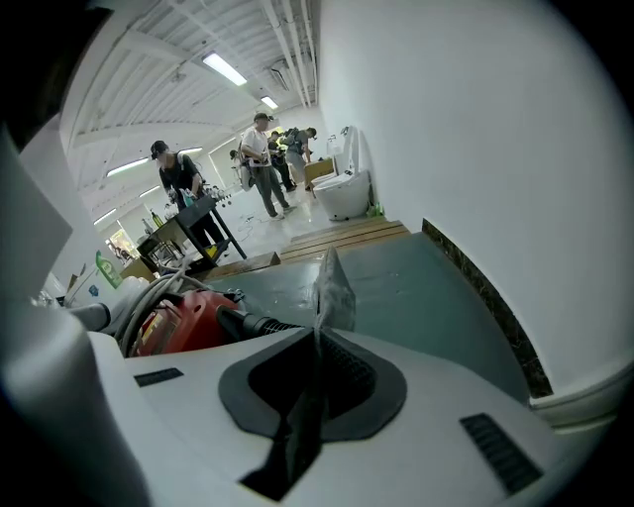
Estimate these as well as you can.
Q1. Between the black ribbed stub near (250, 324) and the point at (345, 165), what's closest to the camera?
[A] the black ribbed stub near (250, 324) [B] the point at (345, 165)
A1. A

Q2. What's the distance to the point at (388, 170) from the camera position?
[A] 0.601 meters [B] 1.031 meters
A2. B

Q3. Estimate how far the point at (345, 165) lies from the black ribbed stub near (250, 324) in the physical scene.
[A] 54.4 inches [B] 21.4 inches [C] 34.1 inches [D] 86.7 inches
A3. D

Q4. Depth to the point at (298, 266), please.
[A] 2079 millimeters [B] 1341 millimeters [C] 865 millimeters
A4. C

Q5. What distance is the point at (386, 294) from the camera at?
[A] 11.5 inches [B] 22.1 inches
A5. B

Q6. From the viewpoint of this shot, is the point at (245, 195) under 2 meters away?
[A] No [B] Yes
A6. A

